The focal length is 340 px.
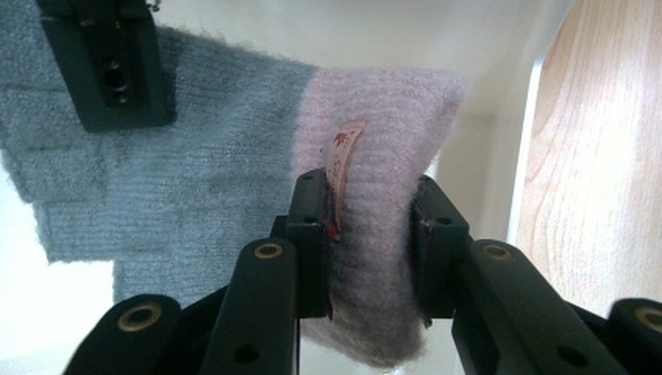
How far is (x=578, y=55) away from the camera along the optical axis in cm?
18.6

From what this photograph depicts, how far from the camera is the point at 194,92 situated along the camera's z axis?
0.342ft

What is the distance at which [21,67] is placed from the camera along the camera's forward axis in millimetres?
91

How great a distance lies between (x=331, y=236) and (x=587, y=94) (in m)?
0.18

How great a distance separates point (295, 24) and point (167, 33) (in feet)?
0.56

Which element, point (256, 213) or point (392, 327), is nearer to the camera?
point (392, 327)

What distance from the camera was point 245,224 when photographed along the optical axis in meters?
0.11

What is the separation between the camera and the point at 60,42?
0.09m

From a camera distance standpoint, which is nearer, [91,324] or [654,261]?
[654,261]

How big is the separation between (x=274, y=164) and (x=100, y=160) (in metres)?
0.05

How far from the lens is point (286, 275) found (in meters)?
0.06

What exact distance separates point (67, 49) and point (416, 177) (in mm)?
99

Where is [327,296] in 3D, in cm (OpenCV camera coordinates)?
(-0.1, 2.5, 7.8)

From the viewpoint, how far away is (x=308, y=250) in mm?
73

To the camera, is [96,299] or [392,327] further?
[96,299]

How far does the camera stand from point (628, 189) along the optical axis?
170mm

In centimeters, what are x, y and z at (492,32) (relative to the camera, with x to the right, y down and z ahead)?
(9.9, -9.4, 20.3)

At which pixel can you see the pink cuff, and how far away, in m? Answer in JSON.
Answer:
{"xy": [381, 141], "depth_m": 0.092}

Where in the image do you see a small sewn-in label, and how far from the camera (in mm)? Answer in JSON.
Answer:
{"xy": [341, 157], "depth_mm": 95}
